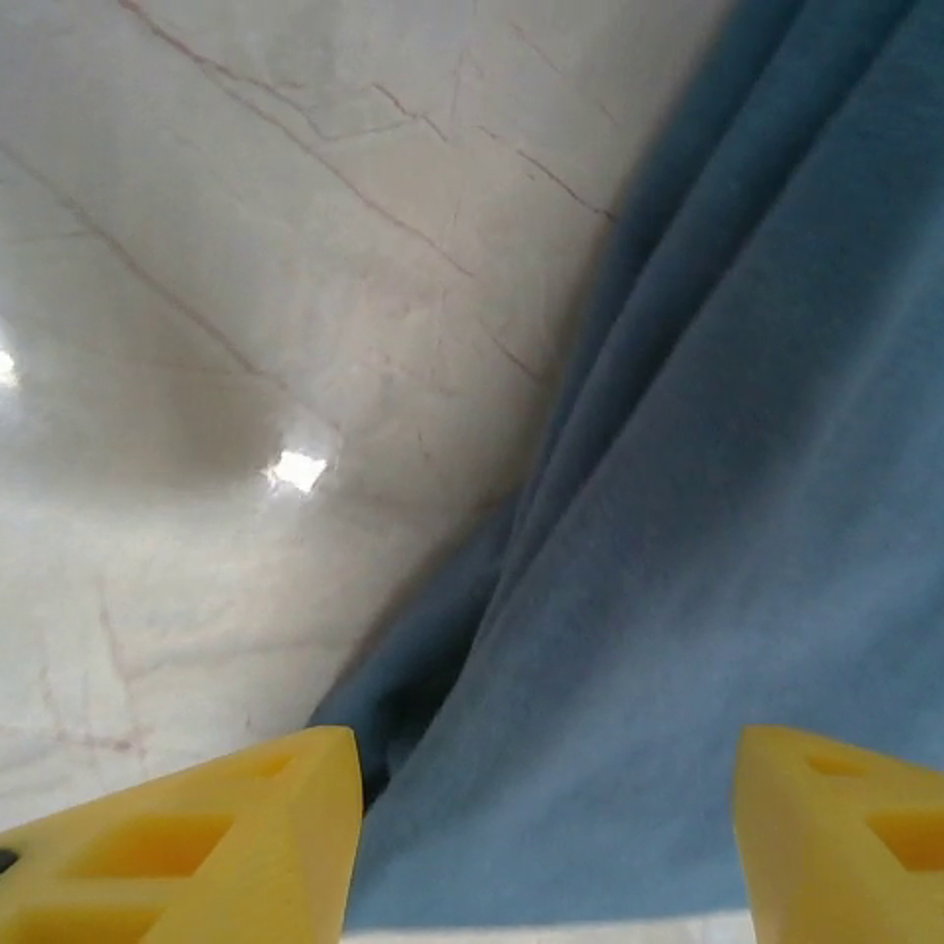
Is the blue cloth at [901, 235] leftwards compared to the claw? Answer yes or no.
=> no
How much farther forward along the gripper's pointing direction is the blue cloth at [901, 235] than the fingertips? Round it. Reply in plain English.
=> In the pointing direction, the distance still to close between the jaws and the blue cloth at [901, 235] is 3 centimeters.
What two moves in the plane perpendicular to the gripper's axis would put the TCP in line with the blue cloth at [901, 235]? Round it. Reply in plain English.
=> Aligning the claw with the blue cloth at [901, 235] in the gripper's own frame takes 5 centimeters to the right and 6 centimeters up.
